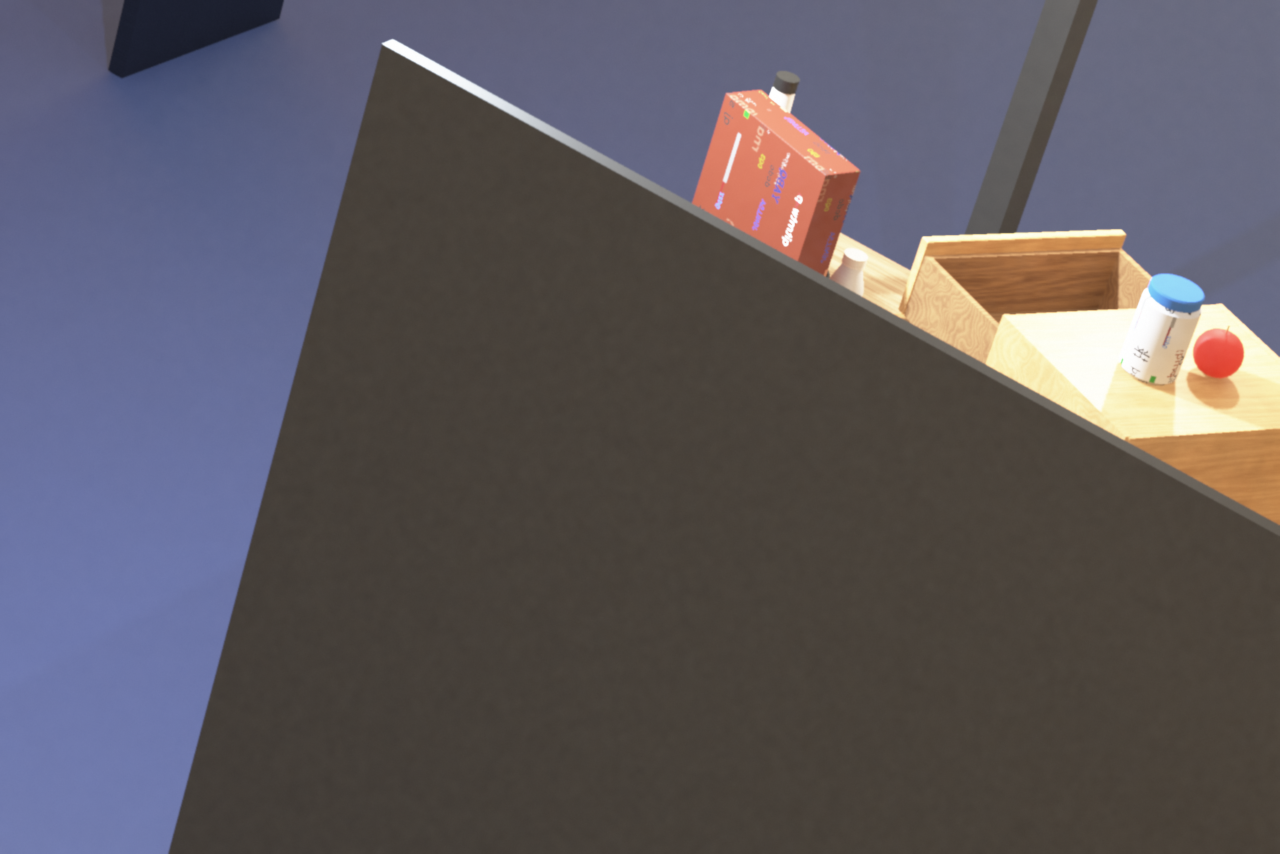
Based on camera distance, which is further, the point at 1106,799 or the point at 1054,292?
the point at 1054,292

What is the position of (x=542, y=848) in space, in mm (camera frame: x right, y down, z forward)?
(-109, 473, 4915)

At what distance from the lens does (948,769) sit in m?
4.58

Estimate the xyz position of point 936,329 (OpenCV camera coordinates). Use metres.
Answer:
(0.359, -0.118, 5.300)

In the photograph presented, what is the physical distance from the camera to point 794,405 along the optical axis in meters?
4.55

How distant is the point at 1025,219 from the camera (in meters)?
7.95

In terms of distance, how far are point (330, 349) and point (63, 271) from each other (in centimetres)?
208.3

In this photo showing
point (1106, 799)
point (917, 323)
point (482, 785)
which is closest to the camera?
point (1106, 799)

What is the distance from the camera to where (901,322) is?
4463 mm

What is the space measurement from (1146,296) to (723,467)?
27.74 inches

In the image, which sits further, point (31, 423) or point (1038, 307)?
point (31, 423)

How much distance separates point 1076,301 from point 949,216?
240.5cm

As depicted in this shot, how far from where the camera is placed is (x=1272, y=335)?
7812 millimetres

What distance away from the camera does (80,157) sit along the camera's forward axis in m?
7.20

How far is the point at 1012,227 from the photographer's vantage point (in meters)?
7.00

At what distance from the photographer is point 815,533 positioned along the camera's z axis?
4.58 meters

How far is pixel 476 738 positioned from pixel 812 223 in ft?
2.63
